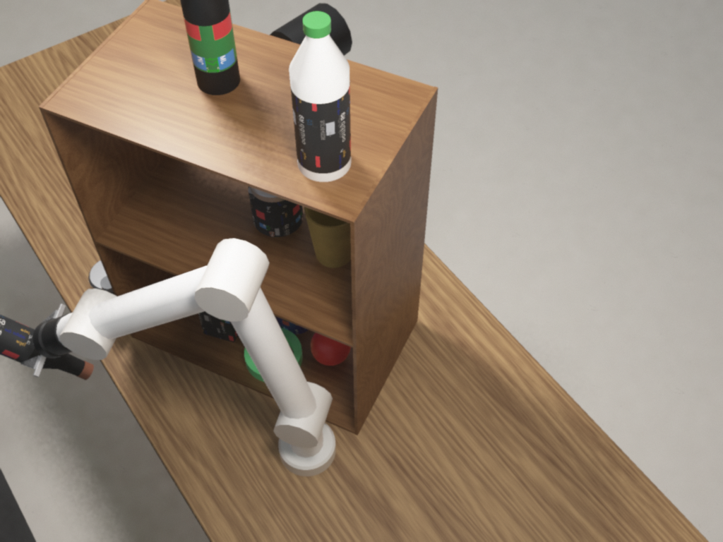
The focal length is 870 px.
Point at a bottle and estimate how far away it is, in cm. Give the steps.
Pixel: (320, 102)
Endpoints: (291, 97), (349, 95)
Size in the image = √((349 - 291)² + (97 - 95)²) = 58 px
Physical size ≈ 6.6 cm
Distance = focal length · physical size / size in the image = 870 · 6.6 / 58 = 99.0 cm
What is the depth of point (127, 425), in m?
2.460
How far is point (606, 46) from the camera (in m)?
3.422
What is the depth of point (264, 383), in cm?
158.4
